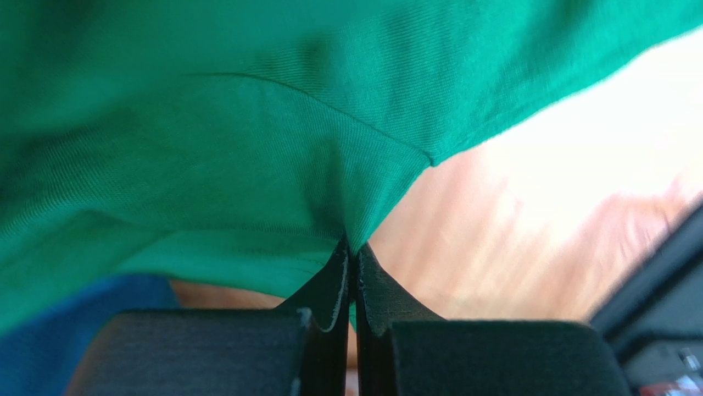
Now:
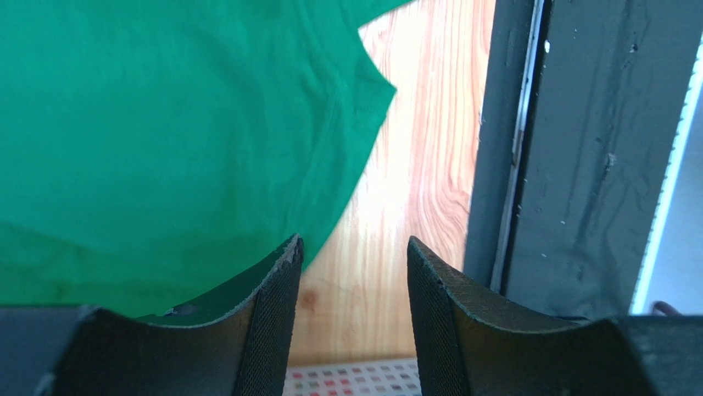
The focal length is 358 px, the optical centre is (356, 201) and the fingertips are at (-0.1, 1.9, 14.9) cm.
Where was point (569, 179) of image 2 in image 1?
out of view
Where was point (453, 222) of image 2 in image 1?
[640, 241]
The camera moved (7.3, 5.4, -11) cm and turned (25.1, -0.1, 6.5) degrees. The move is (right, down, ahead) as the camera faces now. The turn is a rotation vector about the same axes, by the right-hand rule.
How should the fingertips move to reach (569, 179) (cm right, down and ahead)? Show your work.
Same point in image 1: out of view, so can't triangulate
Estimated depth ≈ 26.6 cm
Right of the camera ≈ 16.0 cm
Down from the camera ≈ -1.7 cm
Offset = (right, down, depth) - fingertips = (16.0, -1.7, 26.6) - (-0.1, 1.9, 14.9) = (16.1, -3.6, 11.7) cm
Would the fingertips close on that exact spot? no
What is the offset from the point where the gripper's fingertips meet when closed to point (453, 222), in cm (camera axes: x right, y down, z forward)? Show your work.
Same point in image 1: (640, 241)
Lens distortion: small
With the camera's turn undone = (640, 241) rotated by (-25.1, 0.1, -6.5) degrees = (694, 379)
Shift in x = 694 - 453 = 241 px
Pixels from centre = 694 - 356 = 338 px
Depth = (focal length · move right - pixels from centre · move ahead) / shift = (358 · 7.3 - 338 · (-11)) / 241 = (2613.4 - (-3718)) / 241 = 6331.4 / 241 = 26.3 cm
Right of the camera = (x - centre x) · depth / focal length = (453 - 356) · 26.3 / 358 = 7.1 cm
Down from the camera = (y - centre y) · depth / focal length = (222 - 201) · 26.3 / 358 = 1.5 cm
Offset = (right, down, depth) - fingertips = (7.1, 1.5, 26.3) - (-0.1, 1.9, 14.9) = (7.2, -0.4, 11.4) cm
Would the fingertips close on that exact spot? no
